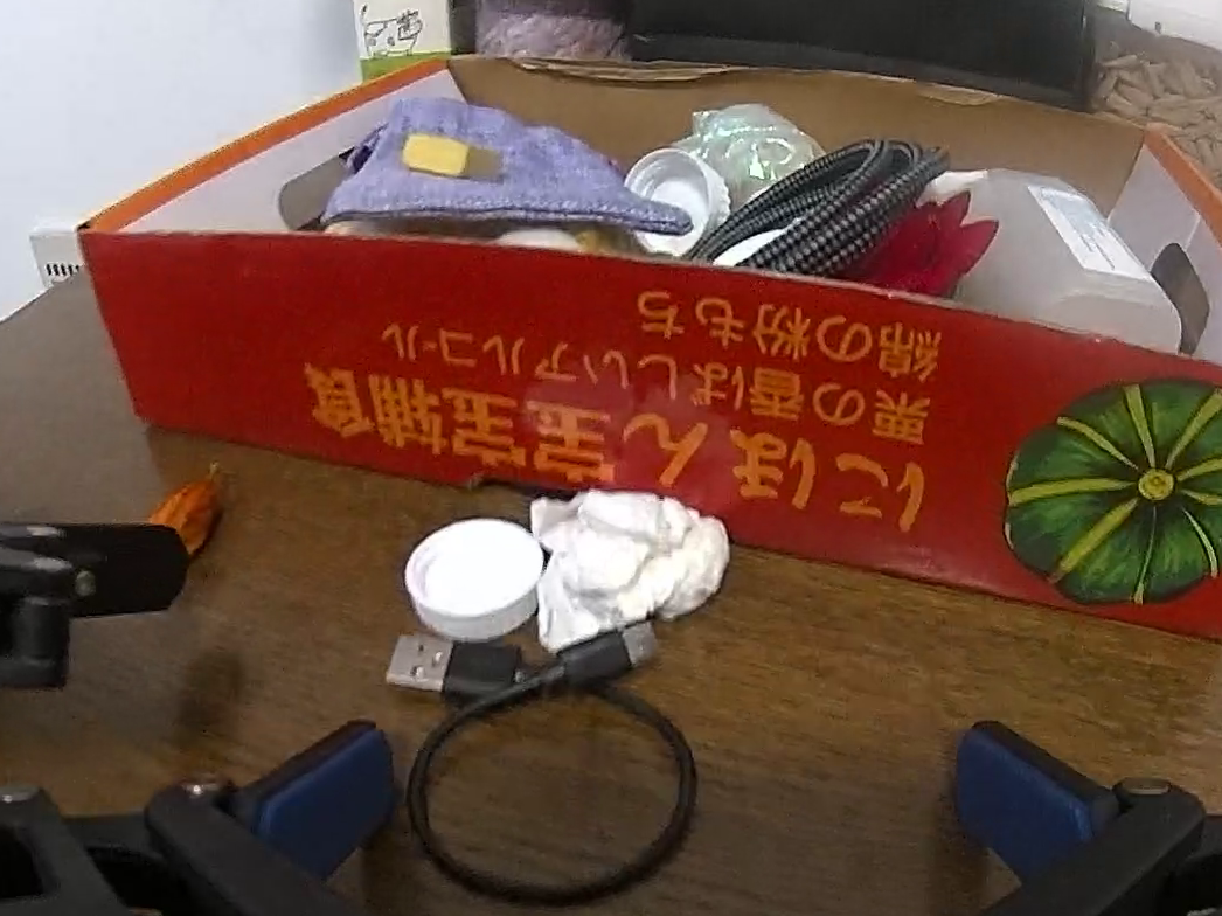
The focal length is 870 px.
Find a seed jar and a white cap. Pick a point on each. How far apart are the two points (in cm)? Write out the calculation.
Seed jar: at (1178, 92), depth ≈ 37.5 cm
White cap: at (474, 577), depth ≈ 18.4 cm
Offset across the image ≈ 40.3 cm
Depth offset = 37.5 - 18.4 = 19.1 cm
Distance = √(offset across the image² + depth offset²) = √(40.3² + 19.1²) = 44.6 cm
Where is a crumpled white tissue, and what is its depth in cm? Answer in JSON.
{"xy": [636, 560], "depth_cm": 17.9}
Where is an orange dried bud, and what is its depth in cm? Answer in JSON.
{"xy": [192, 507], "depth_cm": 20.2}
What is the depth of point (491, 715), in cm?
16.7
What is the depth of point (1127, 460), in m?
0.158
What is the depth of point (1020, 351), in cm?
15.0
